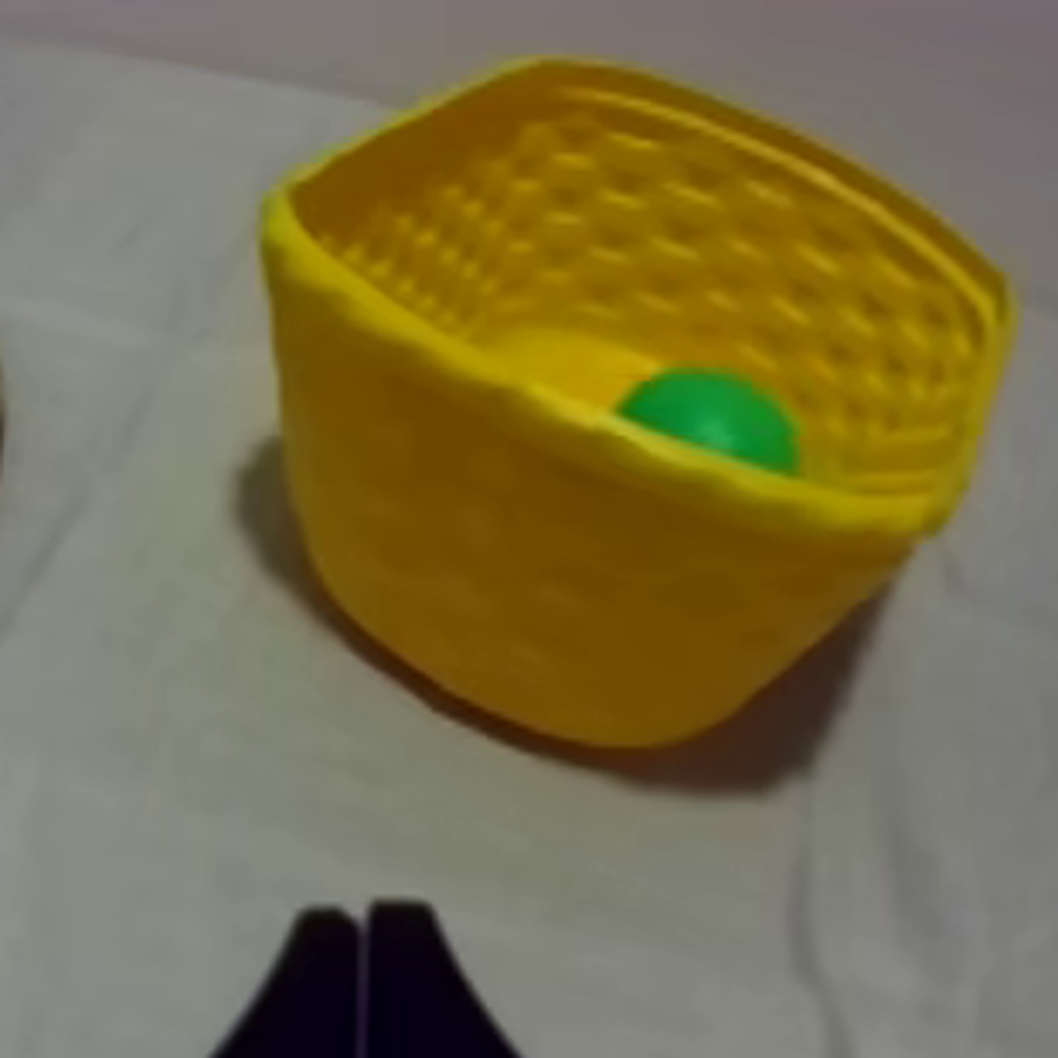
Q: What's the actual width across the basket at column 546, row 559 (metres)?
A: about 0.16m
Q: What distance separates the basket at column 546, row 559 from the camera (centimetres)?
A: about 29cm
